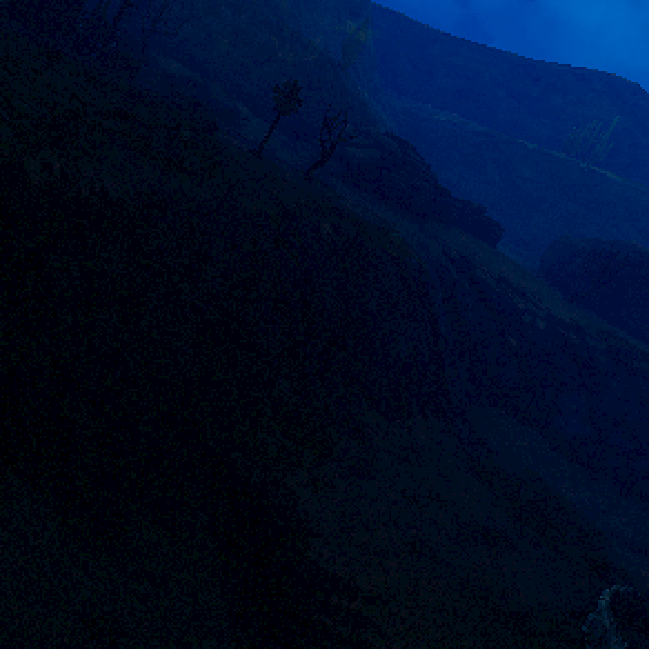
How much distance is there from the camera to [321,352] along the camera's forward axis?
72.0 feet

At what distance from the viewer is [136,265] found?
17.2 m

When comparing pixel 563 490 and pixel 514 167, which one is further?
pixel 514 167

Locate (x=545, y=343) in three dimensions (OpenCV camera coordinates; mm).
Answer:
(10447, 507, 36561)

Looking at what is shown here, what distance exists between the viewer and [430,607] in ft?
51.2

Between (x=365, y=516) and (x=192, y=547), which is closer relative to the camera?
(x=192, y=547)

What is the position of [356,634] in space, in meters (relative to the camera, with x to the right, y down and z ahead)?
(0.46, 5.41, 14.37)

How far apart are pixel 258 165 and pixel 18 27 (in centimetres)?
1059

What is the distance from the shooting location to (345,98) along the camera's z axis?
4955cm

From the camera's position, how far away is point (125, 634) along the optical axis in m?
12.9

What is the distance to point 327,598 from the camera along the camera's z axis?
1499 centimetres

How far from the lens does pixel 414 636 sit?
14660 mm

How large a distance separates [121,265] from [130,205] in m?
1.86

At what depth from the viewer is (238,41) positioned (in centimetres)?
4436

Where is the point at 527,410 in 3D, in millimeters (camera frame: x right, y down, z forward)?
(8650, 3328, 33566)

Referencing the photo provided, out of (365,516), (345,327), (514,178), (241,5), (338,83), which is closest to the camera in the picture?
(365,516)

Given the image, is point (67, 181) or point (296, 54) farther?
point (296, 54)

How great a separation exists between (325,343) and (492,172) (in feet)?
189

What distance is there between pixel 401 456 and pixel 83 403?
9652 millimetres

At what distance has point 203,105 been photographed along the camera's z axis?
3066 centimetres

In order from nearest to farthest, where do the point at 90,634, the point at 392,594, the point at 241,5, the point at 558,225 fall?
the point at 90,634, the point at 392,594, the point at 241,5, the point at 558,225

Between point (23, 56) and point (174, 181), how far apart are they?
616cm

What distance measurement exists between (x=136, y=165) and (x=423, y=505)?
11795 mm
